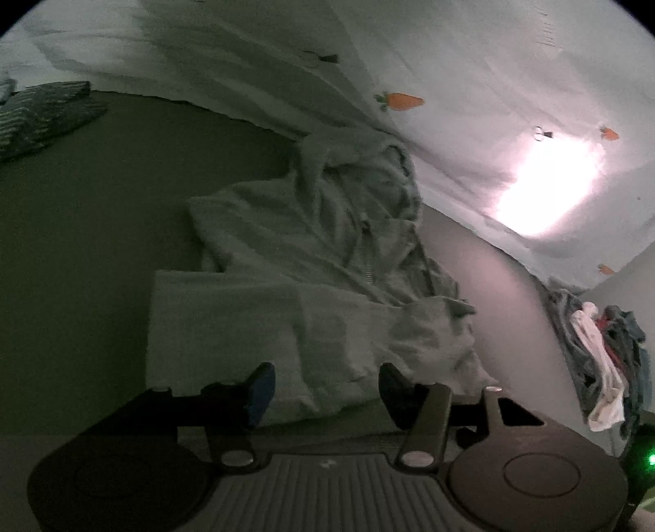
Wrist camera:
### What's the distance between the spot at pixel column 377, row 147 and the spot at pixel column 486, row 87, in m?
approx 0.205m

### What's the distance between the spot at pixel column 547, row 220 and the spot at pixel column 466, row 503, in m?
approx 0.730m

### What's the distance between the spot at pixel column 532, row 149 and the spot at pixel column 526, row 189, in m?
approx 0.093m

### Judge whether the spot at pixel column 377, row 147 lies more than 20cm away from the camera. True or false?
True

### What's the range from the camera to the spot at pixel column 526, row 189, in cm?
I'd estimate 47.7cm.

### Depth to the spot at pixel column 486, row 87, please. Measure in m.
That's 0.332m.

